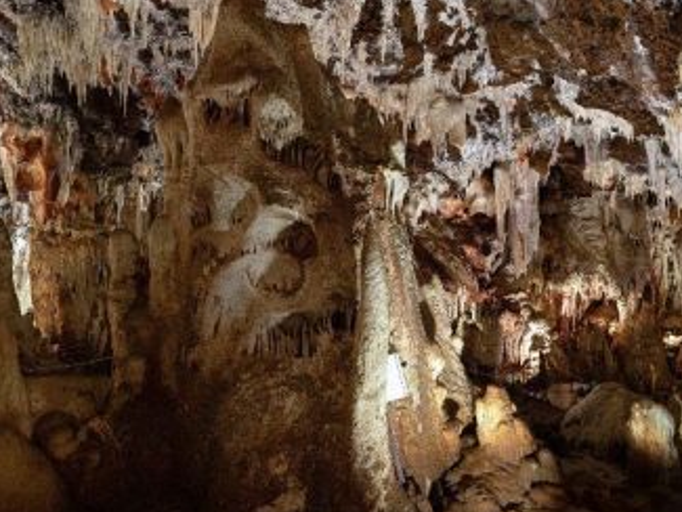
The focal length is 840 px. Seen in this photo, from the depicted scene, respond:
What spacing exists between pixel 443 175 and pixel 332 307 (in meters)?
10.9

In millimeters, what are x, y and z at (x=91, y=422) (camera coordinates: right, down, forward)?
(-1752, 1159, 6088)

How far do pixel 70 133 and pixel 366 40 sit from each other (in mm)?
6765

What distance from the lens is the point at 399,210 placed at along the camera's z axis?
6.61m

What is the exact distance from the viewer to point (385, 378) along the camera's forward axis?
574cm

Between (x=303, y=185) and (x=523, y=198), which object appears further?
(x=523, y=198)

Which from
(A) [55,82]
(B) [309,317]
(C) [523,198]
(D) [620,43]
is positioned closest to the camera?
(B) [309,317]

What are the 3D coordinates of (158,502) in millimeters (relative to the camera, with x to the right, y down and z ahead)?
(-1256, 1692, 6003)

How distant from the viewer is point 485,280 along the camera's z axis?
64.4ft

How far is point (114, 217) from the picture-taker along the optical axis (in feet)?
57.9

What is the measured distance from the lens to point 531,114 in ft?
44.4

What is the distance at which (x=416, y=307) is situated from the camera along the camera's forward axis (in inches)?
248

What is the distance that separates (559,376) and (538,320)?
11.6ft

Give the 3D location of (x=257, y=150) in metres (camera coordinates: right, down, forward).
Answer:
(-0.60, -0.77, 6.04)

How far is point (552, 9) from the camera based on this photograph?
33.0 feet

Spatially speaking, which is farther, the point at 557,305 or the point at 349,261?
the point at 557,305

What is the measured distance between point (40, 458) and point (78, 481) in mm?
359

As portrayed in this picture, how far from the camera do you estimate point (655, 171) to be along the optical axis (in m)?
15.1

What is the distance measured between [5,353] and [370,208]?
2660 millimetres

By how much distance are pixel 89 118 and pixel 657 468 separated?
11.8 meters

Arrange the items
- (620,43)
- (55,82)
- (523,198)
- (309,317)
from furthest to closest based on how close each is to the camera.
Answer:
1. (523,198)
2. (55,82)
3. (620,43)
4. (309,317)

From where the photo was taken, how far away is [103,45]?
12211 mm

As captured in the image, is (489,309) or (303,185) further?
(489,309)
